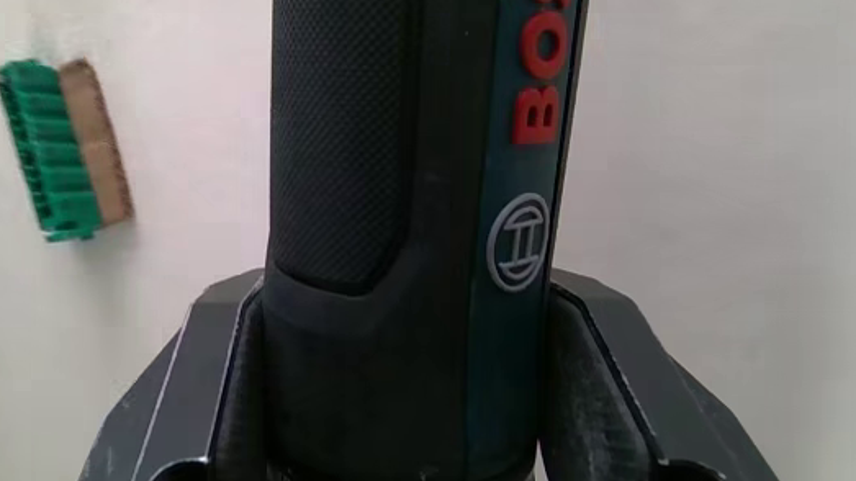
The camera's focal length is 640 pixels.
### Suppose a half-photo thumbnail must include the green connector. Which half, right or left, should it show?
left

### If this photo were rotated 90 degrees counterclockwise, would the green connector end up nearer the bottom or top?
bottom

